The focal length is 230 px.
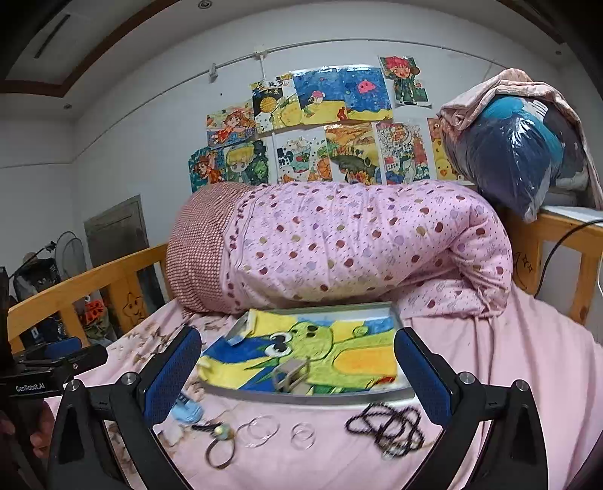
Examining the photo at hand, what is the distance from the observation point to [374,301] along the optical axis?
52.7 centimetres

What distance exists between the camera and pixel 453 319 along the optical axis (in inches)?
15.69

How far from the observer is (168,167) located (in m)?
1.237

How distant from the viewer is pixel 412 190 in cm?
50.8

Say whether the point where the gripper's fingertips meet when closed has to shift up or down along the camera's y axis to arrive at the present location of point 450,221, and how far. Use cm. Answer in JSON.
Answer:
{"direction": "up", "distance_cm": 11.5}

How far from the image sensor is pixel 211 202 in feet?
2.234

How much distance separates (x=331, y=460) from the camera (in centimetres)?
19.8

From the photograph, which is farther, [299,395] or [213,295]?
[213,295]

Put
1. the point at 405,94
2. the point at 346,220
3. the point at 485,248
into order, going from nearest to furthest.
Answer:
the point at 485,248, the point at 346,220, the point at 405,94

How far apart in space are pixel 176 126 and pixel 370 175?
4.031 ft

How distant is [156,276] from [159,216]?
17.32 inches

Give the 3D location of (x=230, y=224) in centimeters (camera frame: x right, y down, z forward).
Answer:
(-17.9, -10.3, 59.6)

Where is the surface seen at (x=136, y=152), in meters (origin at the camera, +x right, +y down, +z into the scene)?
(-1.162, -0.793, 1.236)

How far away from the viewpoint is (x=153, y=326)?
1.764ft

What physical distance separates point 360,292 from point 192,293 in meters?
0.446

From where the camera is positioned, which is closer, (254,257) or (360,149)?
(254,257)

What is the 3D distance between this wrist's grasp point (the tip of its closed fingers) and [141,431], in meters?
0.100

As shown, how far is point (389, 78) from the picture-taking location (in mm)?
915

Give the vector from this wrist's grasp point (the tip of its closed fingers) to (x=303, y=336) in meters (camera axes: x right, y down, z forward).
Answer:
(0.012, 0.121, 0.352)

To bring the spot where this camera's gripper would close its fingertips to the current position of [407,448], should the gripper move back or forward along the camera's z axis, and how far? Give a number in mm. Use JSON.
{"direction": "forward", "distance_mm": 56}

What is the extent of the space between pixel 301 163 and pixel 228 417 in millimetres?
1142

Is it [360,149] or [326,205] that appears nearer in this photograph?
[326,205]

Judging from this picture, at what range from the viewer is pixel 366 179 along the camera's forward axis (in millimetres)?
1110

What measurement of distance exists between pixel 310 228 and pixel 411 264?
240 millimetres

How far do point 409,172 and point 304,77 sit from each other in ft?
2.590

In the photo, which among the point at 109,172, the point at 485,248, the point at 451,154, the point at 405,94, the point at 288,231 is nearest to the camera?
the point at 485,248

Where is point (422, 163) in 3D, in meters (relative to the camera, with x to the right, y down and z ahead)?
(0.672, -0.535, 1.036)
